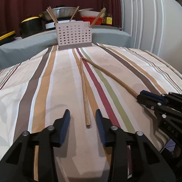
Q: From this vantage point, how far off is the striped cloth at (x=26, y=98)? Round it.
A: Roughly 0.15 m.
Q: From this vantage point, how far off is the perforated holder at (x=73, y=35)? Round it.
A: Roughly 0.36 m.
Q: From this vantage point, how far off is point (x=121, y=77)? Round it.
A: Roughly 0.21 m.
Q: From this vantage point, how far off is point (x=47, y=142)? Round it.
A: Roughly 0.06 m.
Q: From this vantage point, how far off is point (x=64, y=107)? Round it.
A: Roughly 0.14 m.
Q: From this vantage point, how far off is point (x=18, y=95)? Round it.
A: Roughly 0.15 m.
